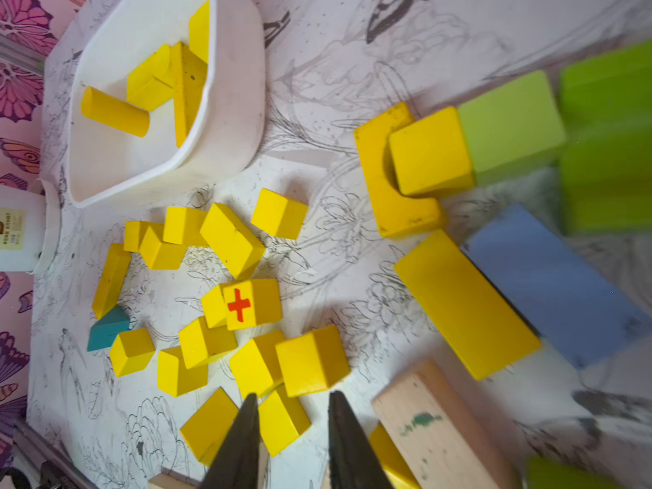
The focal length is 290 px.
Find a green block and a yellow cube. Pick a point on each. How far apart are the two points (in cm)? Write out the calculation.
Green block: pixel (510, 119), depth ~ 11.5 cm
Yellow cube: pixel (313, 358), depth ~ 16.1 cm
Difference across the image ~ 13.0 cm
Depth difference = 16.1 - 11.5 = 4.6 cm
Total distance = sqrt(difference across the image**2 + depth difference**2) = sqrt(13.0**2 + 4.6**2) = 13.8 cm
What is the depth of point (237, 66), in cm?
18.8
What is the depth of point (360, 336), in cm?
17.6
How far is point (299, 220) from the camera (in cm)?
20.0
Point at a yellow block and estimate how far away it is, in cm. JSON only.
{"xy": [482, 328], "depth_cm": 12.8}
